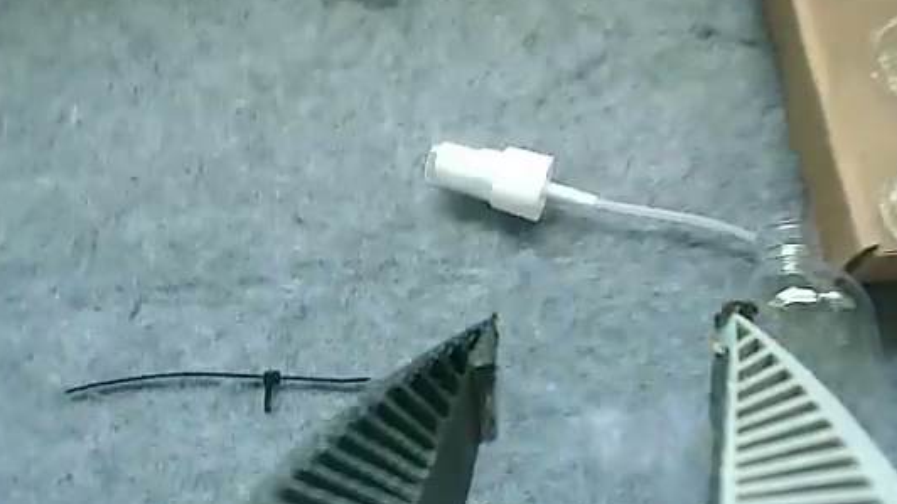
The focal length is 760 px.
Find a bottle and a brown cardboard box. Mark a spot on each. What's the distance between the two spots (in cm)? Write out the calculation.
Bottle: pixel (816, 310), depth ≈ 21.7 cm
Brown cardboard box: pixel (820, 53), depth ≈ 22.8 cm
Offset in the image plane ≈ 7.6 cm
Depth offset = 22.8 − 21.7 = 1.1 cm
Total distance = √(offset in the image plane² + depth offset²) = √(7.6² + 1.1²) = 7.7 cm
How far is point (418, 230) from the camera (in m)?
0.271
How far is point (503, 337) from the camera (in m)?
0.254
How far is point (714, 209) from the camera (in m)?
0.259
